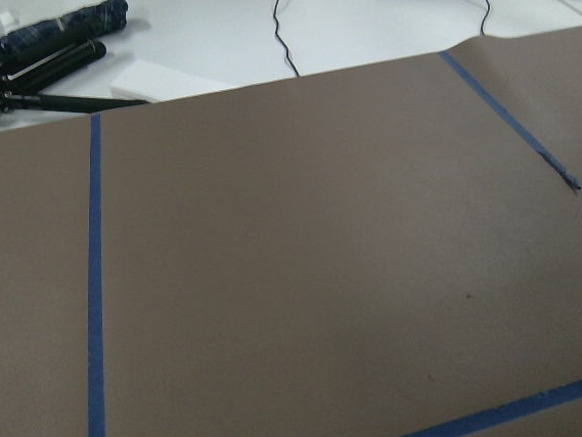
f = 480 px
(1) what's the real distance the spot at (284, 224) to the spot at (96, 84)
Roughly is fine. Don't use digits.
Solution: Four hundred ninety-eight millimetres.
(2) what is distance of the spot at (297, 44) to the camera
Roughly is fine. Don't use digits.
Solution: Eight hundred four millimetres.
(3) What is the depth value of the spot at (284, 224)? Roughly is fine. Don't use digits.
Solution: Three hundred ninety-three millimetres.
